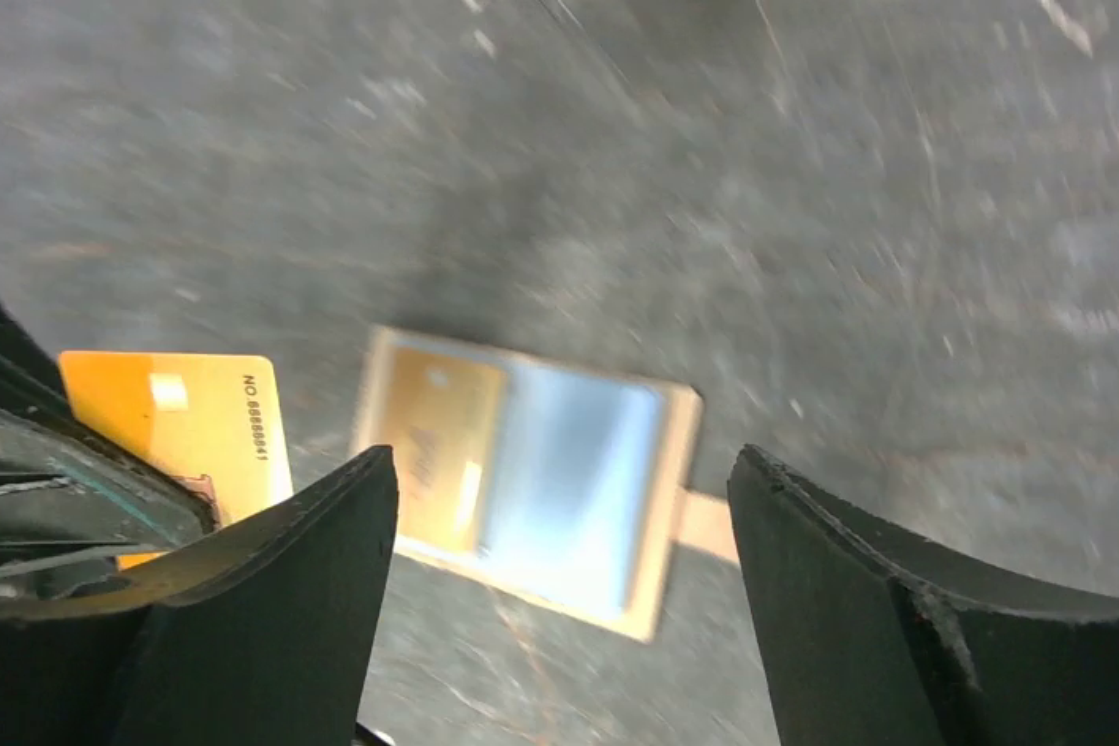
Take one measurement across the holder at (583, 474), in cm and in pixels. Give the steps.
Real size ~ 10.3 cm
Opposite edges: (523, 598), (570, 364)
Size in the image = sqrt((570 - 523)**2 + (598 - 364)**2) = 239 px
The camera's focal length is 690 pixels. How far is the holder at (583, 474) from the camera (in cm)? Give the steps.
Depth = focal length * real size / size in the image = 690 * 10.3 / 239 = 29.7 cm
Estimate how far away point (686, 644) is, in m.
0.274
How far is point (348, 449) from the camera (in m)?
0.342
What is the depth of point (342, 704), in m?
0.112
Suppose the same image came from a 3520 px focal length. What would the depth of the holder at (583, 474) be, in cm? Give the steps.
Depth = focal length * real size / size in the image = 3520 * 10.3 / 239 = 151.7 cm
